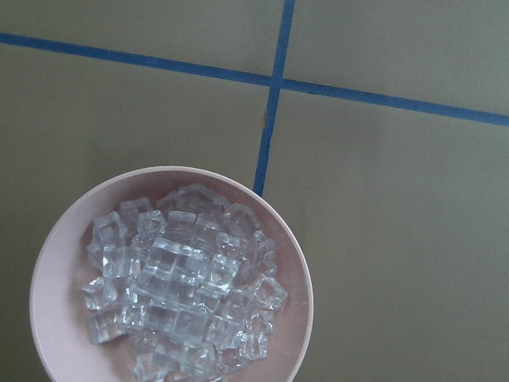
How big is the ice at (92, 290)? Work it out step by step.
Real size ≈ 2.4 cm
Endpoints: (92, 280), (94, 310)
Size in pixels = sqrt((94 - 92)^2 + (310 - 280)^2) = 30 px
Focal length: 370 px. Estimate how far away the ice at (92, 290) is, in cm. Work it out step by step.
Depth = focal length * real size / size in pixels = 370 * 2.4 / 30 = 29.6 cm
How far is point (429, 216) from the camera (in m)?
0.359
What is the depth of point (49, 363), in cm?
26.2
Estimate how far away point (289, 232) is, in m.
0.262
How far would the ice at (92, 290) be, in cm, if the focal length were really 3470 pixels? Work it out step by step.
Depth = focal length * real size / size in pixels = 3470 * 2.4 / 30 = 277.6 cm
